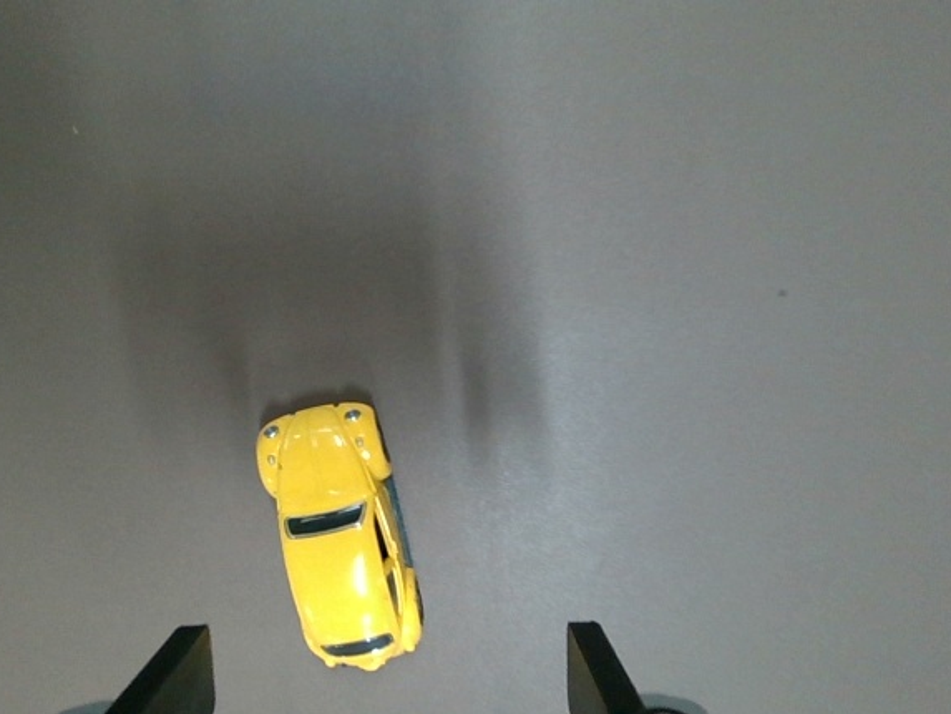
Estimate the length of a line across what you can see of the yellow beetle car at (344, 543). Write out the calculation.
Actual size: about 9.7 cm
Opposite edges: (308, 408), (378, 666)
Size in the image = sqrt((378 - 308)^2 + (666 - 408)^2) = 267 px
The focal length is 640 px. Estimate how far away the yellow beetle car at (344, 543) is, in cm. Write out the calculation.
Distance = focal length * actual size / size in the image = 640 * 9.7 / 267 = 23.3 cm
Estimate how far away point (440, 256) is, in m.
0.24
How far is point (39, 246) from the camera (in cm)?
24.3
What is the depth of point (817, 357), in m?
0.24
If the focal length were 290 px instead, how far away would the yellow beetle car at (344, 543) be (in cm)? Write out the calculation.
Distance = focal length * actual size / size in the image = 290 * 9.7 / 267 = 10.5 cm
